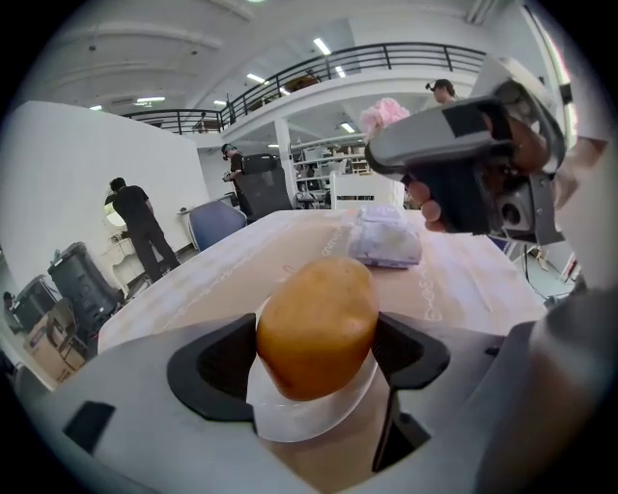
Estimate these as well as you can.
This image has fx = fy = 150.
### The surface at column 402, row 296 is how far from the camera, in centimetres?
14.4 centimetres

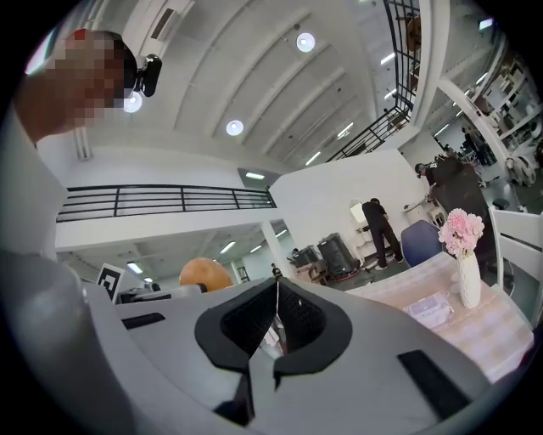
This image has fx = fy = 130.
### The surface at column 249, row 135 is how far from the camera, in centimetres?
479.0 centimetres

